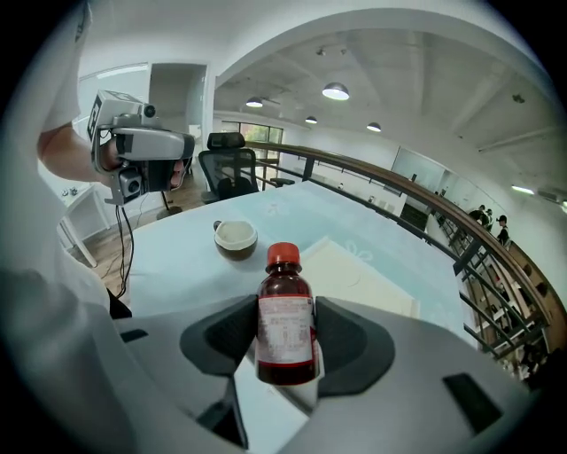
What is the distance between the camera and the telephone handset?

The camera can't see the telephone handset from here.

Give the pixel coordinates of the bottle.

(x=285, y=324)

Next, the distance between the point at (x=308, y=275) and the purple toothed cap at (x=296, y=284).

I don't see any purple toothed cap in this image.

